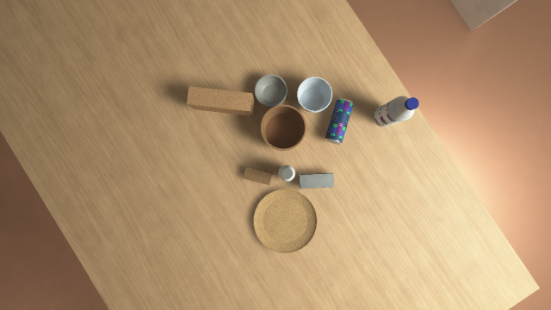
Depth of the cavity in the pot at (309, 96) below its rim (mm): 67
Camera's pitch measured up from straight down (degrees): 2
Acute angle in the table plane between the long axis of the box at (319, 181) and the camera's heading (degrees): 89
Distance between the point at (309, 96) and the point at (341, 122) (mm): 135
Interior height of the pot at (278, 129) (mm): 82
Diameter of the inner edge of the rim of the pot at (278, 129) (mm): 123
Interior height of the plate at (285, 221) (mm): 13
